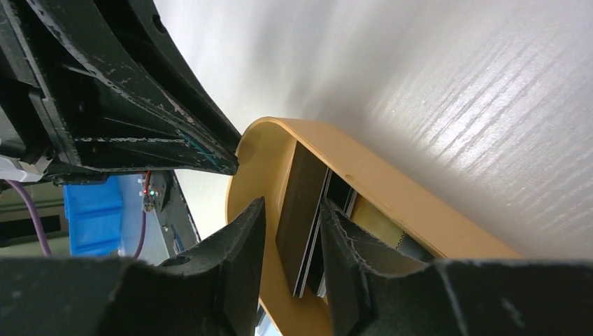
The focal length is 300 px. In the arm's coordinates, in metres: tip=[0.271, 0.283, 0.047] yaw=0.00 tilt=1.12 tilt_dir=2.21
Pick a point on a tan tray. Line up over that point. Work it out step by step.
Tan tray: at (396, 203)
Where the gripper would land: (346, 194)
Error right in the picture ≈ 0.056 m
Error up in the picture ≈ 0.008 m (measured parallel to the ground, though from here the point appears below the landing spot)
Picture right, in the arm's axes = (cos(yaw), sin(yaw)) = (cos(0.00), sin(0.00)) = (1.000, 0.000)
Picture up, in the arm's axes = (-sin(yaw), cos(yaw)) = (0.000, 1.000)
Move = error right × picture right + error up × picture up = 0.056 × (1.000, 0.000) + 0.008 × (0.000, 1.000) = (0.056, 0.008) m
Goal = tip + move = (0.271, 0.283) + (0.056, 0.008) = (0.327, 0.291) m
Length of the move = √(0.056² + 0.008²) = 0.057 m
Lined up already (within 0.02 m)? 0.057 ≥ 0.02, so no
